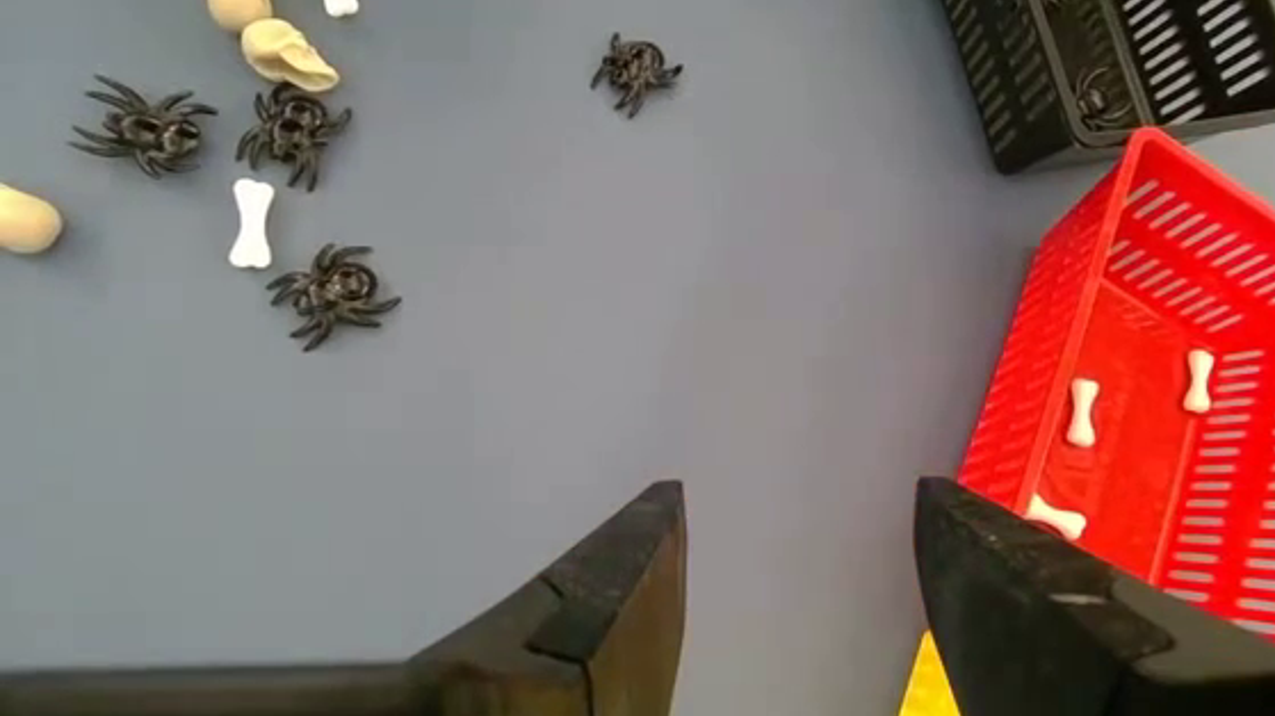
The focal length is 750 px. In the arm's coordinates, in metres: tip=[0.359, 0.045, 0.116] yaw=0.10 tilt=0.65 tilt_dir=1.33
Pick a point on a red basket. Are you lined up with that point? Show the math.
Red basket: at (1232, 425)
Spot straight below the gripper: (662, 555)
Gap right in the picture: about 0.212 m
Gap up in the picture: about 0.050 m
Picture right, in the arm's axes = (cos(yaw), sin(yaw)) = (cos(0.10), sin(0.10)) = (0.995, 0.100)
Picture up, in the arm's axes = (-sin(yaw), cos(yaw)) = (-0.100, 0.995)
Move = gap right * picture right + gap up * picture up = 0.212 * (0.995, 0.100) + 0.050 * (-0.100, 0.995) = (0.206, 0.071) m
Target = tip + move = (0.359, 0.045) + (0.206, 0.071) = (0.565, 0.116) m
Length of the move = sqrt(0.206^2 + 0.071^2) = 0.218 m
Lined up (within 0.02 m)? 0.218 >= 0.02, so no
